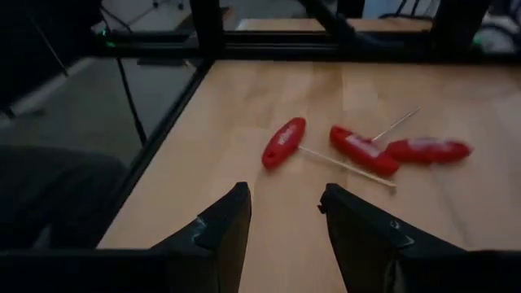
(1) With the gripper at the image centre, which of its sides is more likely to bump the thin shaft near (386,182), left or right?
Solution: right
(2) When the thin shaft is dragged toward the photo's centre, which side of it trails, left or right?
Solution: right
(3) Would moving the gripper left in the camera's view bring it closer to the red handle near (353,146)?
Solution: no
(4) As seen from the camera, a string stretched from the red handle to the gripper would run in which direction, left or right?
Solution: left
